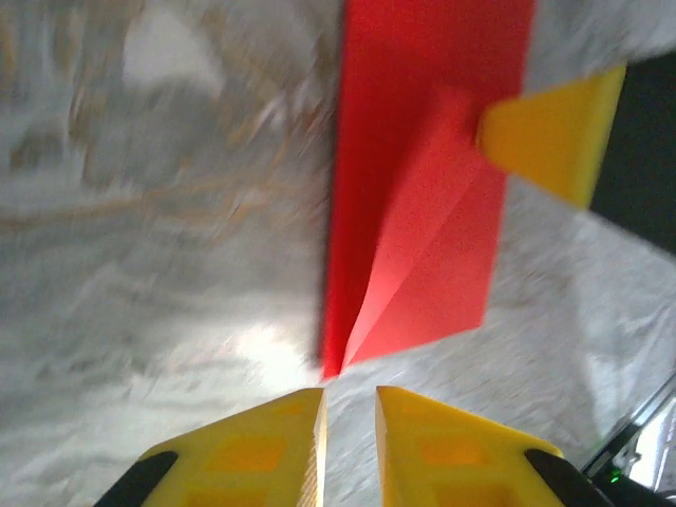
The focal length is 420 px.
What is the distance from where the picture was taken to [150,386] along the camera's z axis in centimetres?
10.4

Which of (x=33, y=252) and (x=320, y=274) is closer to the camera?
(x=33, y=252)

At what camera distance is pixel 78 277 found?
88 millimetres

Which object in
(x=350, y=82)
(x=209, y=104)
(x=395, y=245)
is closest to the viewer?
(x=209, y=104)

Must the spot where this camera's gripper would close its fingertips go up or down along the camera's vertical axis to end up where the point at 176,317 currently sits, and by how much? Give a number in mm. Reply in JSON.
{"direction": "up", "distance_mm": 19}

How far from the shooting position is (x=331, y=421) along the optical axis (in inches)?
5.81

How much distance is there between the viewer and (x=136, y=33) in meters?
0.085

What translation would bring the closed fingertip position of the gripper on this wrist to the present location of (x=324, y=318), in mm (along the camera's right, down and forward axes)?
(-7, -14, 42)

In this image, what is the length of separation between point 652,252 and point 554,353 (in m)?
0.170

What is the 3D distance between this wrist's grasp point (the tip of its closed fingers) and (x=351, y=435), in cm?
7.2

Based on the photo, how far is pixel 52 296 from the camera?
86 mm

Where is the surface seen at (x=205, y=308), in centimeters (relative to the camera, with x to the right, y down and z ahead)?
(-3.6, 1.4, 10.8)

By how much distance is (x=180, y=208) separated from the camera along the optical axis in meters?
0.099

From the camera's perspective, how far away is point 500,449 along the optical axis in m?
0.063

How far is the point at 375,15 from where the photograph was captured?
0.121 metres

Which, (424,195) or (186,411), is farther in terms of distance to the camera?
(424,195)

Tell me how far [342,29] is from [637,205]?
0.091 metres

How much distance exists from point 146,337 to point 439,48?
0.128 metres

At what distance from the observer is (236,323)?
0.115 meters

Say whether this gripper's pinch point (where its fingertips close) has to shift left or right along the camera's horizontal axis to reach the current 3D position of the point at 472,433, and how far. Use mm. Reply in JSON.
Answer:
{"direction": "right", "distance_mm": 20}

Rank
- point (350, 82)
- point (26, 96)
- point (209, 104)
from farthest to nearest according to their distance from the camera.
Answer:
point (350, 82) > point (209, 104) > point (26, 96)

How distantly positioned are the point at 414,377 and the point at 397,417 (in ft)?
0.341

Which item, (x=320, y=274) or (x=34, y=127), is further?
(x=320, y=274)

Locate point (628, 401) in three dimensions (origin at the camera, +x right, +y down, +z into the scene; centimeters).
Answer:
(28.7, 14.9, 41.2)

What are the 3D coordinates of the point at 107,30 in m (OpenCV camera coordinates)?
(-0.047, -0.045, 0.082)

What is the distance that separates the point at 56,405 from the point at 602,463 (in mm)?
453

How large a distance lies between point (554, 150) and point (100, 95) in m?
0.110
